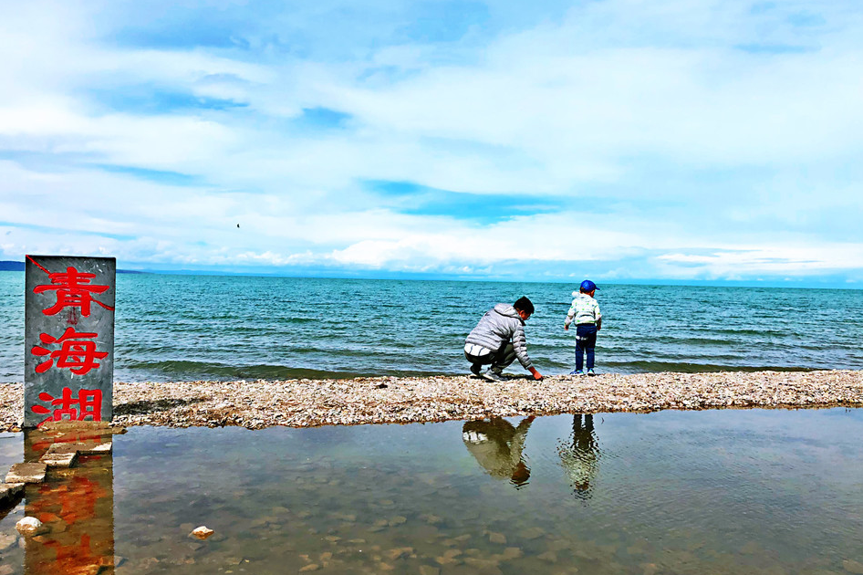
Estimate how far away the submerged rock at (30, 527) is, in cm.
615.6
